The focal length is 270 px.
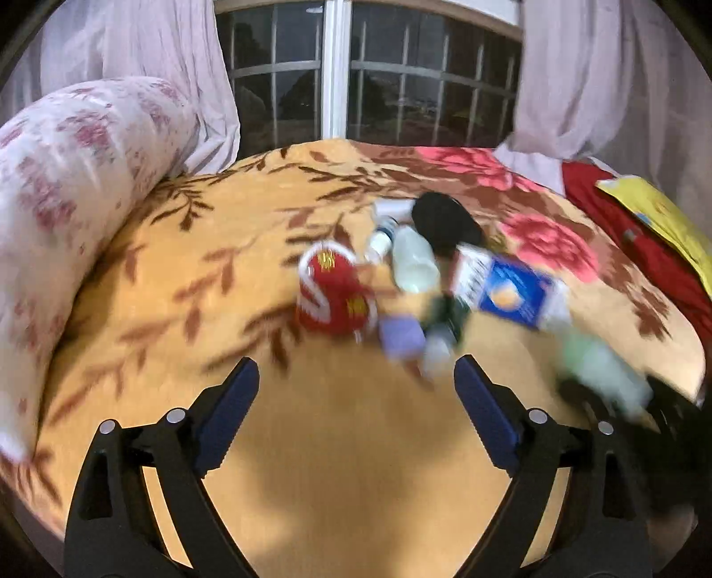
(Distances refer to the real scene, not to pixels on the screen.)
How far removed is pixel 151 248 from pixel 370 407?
0.307 metres

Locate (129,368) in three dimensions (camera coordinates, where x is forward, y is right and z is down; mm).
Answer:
(152, -179, 62)

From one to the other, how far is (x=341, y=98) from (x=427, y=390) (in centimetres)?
56.6

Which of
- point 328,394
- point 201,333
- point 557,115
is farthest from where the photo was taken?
point 557,115

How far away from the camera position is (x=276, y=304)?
0.758 feet

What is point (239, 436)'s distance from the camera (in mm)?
133

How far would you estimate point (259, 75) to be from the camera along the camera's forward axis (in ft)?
1.623

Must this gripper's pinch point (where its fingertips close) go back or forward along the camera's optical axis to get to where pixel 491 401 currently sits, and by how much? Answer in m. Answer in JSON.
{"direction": "back", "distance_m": 0.053}

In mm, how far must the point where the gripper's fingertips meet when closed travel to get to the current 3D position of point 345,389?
48

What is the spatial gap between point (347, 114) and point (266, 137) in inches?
9.82

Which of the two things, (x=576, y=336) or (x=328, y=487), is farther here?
(x=576, y=336)

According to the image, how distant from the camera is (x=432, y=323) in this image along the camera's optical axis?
0.203 meters

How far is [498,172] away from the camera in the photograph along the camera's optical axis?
1.725ft

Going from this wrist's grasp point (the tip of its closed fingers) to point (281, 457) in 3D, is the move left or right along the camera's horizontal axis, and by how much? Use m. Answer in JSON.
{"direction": "left", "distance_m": 0.042}

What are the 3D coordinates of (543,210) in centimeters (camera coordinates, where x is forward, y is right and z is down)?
(43.8, 36.7, -15.6)

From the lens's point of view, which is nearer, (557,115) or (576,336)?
(576,336)

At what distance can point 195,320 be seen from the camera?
21.0 cm

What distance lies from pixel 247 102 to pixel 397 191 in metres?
0.486

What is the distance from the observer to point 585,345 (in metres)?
0.201

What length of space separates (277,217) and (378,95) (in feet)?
1.636

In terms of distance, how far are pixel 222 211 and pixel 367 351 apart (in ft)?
0.987

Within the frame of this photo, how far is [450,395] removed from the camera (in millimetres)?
160

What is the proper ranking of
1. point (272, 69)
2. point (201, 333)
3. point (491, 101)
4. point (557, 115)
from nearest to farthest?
1. point (201, 333)
2. point (557, 115)
3. point (272, 69)
4. point (491, 101)

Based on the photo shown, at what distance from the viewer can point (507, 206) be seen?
0.426m

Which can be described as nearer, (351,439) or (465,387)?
(465,387)

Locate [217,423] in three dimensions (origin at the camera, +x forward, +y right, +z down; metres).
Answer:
(0.072, -0.045, 0.043)

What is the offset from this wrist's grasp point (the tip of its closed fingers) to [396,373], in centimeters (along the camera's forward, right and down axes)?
(4.7, 2.6, 2.2)
